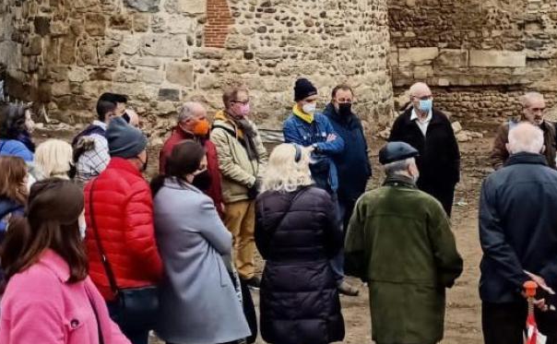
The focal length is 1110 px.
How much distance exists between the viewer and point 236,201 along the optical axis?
811cm

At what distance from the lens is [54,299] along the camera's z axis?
3.70 meters

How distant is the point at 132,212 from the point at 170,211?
0.73 feet

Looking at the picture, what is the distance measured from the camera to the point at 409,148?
18.7 feet

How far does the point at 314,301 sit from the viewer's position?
561 cm

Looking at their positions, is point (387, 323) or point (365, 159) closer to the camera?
point (387, 323)

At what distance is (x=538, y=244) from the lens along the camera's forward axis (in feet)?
18.0

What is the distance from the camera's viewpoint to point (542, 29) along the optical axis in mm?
20080

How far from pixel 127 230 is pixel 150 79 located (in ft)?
27.3

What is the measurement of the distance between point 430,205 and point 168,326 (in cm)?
143

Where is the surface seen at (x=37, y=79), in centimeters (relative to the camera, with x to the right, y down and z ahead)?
(-315, -120, 1442)

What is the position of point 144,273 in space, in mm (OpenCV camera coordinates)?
(-629, 475, 5207)

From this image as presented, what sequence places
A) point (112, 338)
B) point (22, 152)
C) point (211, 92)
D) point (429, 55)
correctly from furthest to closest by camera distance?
point (429, 55) → point (211, 92) → point (22, 152) → point (112, 338)

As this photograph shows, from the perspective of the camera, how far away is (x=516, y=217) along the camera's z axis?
18.1 feet

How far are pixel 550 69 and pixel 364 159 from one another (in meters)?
12.5

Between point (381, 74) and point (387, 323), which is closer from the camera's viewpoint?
point (387, 323)

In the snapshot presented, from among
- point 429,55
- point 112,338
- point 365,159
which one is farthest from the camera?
point 429,55

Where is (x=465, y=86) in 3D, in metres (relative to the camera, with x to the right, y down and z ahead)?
(3.34, -1.54, 19.97)

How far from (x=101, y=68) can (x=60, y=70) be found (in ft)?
2.40

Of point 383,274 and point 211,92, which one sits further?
point 211,92

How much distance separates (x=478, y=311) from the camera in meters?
8.55

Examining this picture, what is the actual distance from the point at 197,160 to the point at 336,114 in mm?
3457

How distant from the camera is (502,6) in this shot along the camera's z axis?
64.9 ft
